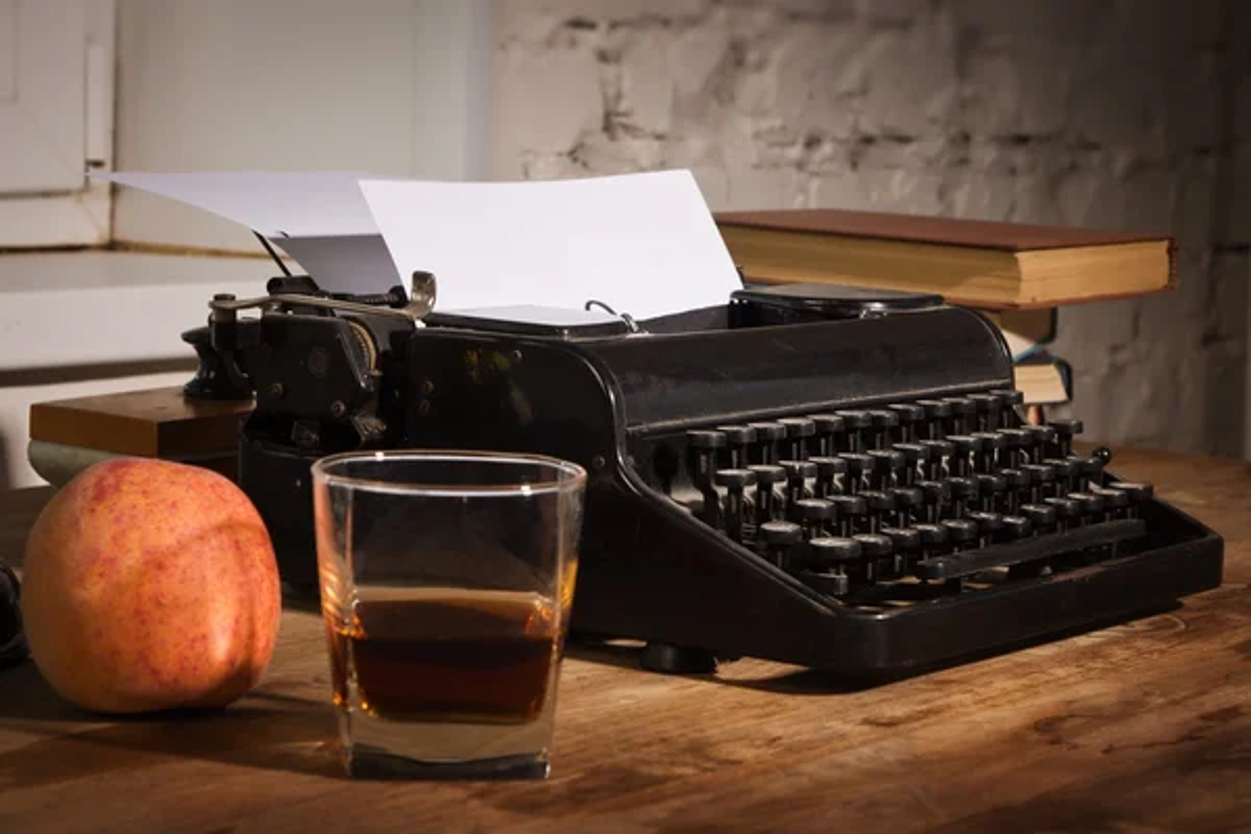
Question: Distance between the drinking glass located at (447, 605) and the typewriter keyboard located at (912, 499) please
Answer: 22.7 cm

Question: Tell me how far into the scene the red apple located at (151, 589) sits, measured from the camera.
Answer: 95.1 cm

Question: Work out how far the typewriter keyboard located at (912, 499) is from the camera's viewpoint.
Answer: 107.7 cm

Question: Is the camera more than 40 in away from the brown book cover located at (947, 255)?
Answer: yes

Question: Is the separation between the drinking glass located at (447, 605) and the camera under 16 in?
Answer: no

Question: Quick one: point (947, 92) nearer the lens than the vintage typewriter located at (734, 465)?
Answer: no

